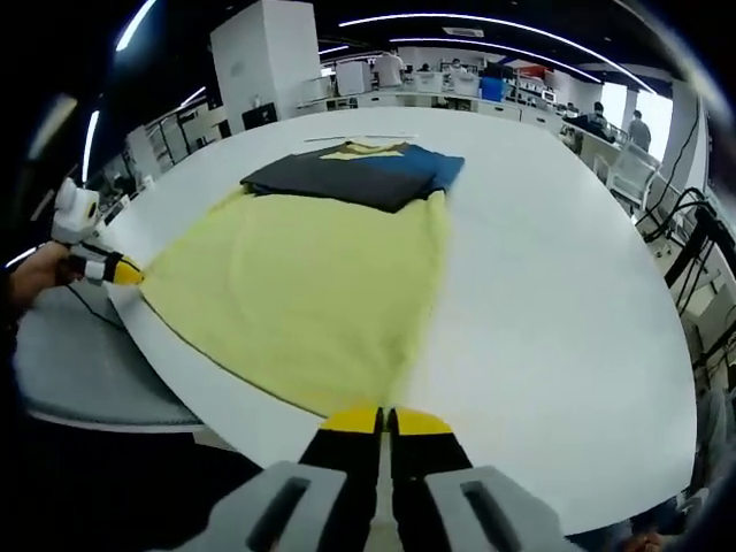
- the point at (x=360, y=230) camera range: 22.4 cm.
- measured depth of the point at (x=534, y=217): 22.6 cm.
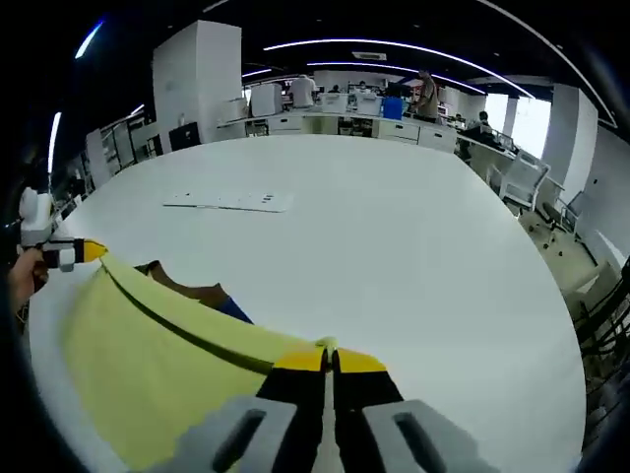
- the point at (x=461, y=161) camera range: 58.1 cm.
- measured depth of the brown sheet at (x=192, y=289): 17.4 cm.
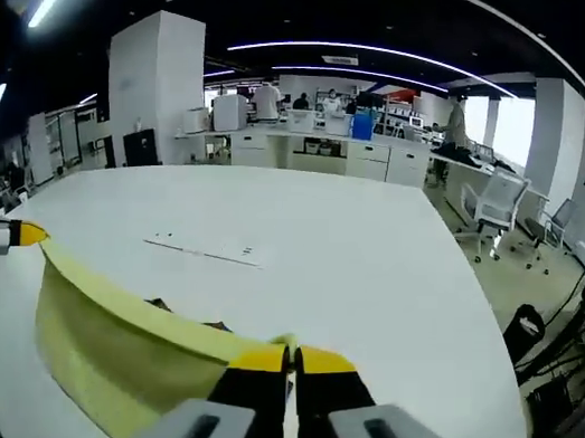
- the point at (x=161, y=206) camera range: 62.7 cm.
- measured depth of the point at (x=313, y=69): 576.2 cm.
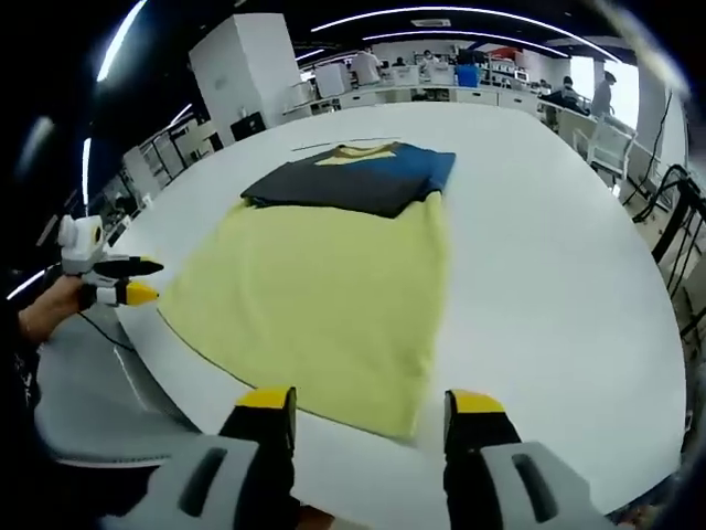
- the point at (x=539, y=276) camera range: 15.6 cm.
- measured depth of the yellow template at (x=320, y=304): 18.4 cm.
